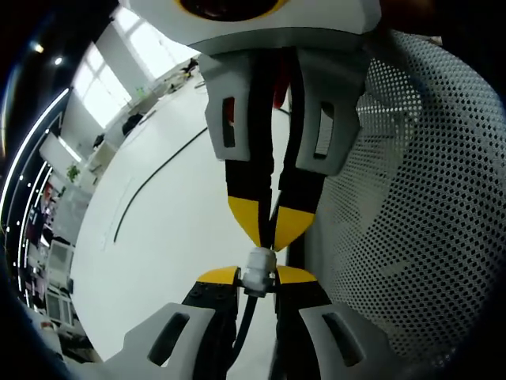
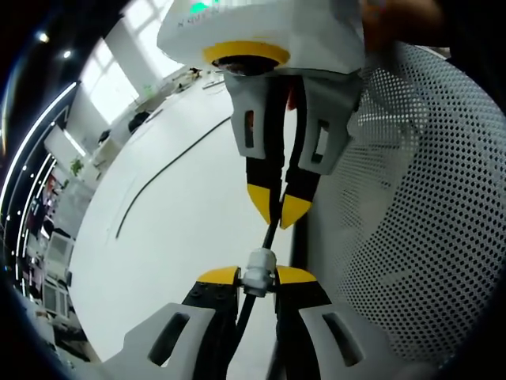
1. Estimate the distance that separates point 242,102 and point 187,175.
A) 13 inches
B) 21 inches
A) 13 inches
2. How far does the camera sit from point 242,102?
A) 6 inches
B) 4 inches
B) 4 inches
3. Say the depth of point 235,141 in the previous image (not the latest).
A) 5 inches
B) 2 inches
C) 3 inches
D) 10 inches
C) 3 inches
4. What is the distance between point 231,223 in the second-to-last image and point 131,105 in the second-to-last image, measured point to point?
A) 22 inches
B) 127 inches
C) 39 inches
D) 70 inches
B) 127 inches
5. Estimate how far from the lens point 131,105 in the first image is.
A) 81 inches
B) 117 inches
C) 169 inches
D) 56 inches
A) 81 inches
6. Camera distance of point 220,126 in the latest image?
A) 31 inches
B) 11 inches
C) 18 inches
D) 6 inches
C) 18 inches
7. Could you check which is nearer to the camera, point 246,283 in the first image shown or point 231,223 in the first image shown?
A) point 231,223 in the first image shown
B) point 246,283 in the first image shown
B) point 246,283 in the first image shown
